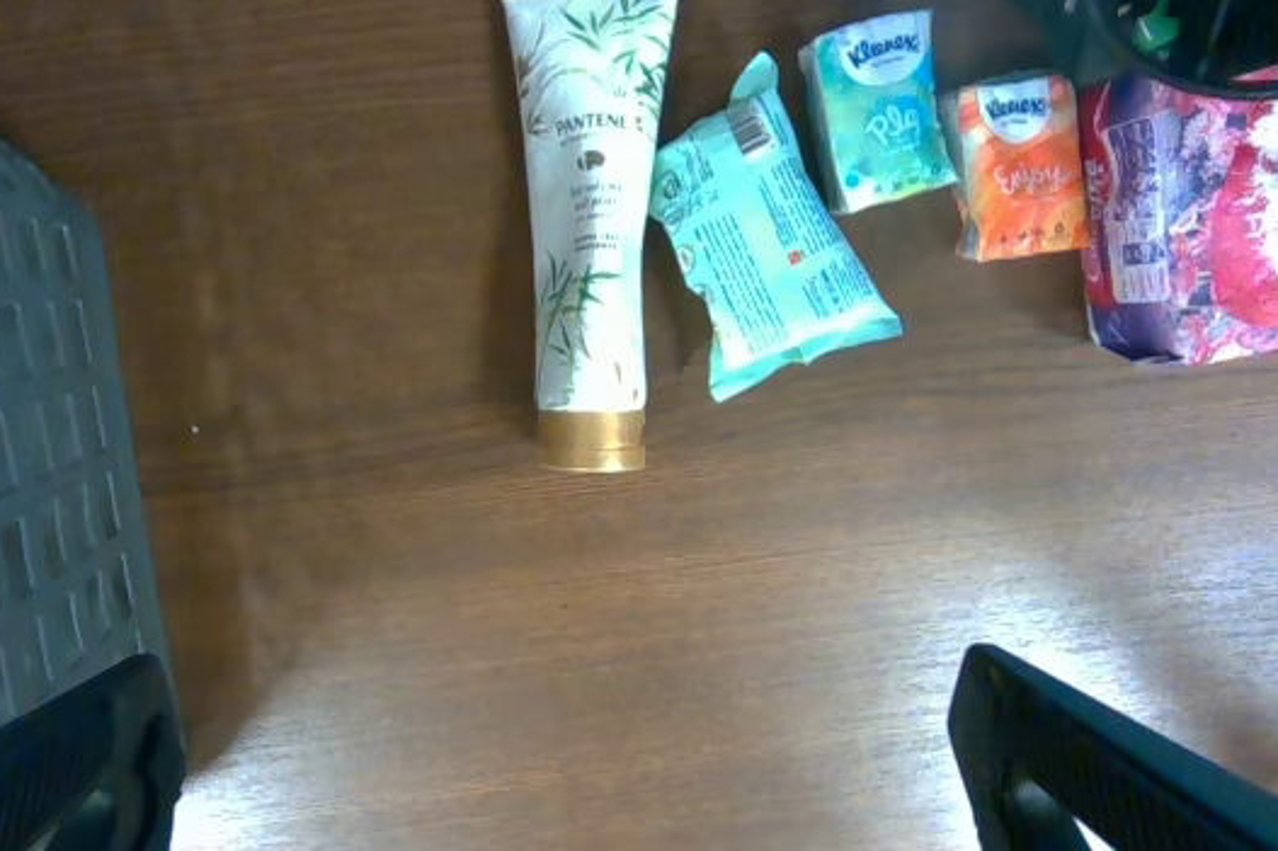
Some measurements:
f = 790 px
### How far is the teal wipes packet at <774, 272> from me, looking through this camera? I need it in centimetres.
32.8 cm.

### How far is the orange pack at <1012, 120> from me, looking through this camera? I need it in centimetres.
32.9 cm.

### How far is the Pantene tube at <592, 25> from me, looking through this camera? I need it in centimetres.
32.8 cm.

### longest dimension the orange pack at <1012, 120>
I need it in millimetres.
73 mm.

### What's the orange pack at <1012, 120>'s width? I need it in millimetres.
50 mm.

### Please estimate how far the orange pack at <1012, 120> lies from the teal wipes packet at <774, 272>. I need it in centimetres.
12.0 cm.

